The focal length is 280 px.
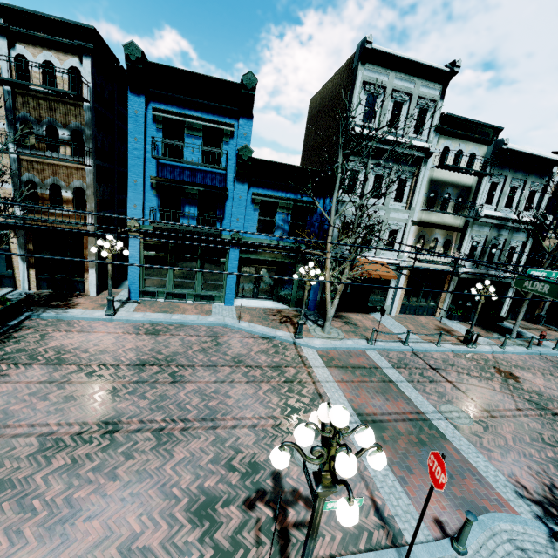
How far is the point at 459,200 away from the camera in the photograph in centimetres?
1792

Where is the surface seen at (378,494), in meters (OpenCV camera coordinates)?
(2.29, 4.95, 6.41)

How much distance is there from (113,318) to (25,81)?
35.6 ft

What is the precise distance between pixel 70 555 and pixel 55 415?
3672 mm

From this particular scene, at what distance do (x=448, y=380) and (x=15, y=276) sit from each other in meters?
20.8

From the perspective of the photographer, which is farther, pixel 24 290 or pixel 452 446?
pixel 24 290

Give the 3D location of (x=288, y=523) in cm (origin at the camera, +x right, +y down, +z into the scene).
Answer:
(18, 487, 555)

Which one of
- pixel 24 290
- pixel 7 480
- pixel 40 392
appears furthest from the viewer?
pixel 24 290

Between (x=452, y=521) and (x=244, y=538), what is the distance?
449 cm

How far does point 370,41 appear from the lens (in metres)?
13.6

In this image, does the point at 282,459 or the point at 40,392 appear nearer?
the point at 282,459

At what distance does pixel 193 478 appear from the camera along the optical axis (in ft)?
20.2

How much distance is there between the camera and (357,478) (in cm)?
674

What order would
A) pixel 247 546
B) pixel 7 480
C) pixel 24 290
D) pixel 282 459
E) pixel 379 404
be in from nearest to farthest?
pixel 282 459 → pixel 247 546 → pixel 7 480 → pixel 379 404 → pixel 24 290

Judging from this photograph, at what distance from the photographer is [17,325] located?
11.1 metres

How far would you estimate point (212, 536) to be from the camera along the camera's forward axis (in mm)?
5156

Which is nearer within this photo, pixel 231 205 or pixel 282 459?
pixel 282 459

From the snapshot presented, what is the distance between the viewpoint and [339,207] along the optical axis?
16078 millimetres

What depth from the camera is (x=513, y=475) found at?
7.48 metres

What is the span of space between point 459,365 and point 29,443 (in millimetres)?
15839

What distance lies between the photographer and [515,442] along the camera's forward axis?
8719 millimetres

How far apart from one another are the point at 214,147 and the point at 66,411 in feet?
36.6

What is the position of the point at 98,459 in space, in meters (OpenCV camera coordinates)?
(-4.04, 4.06, 6.25)
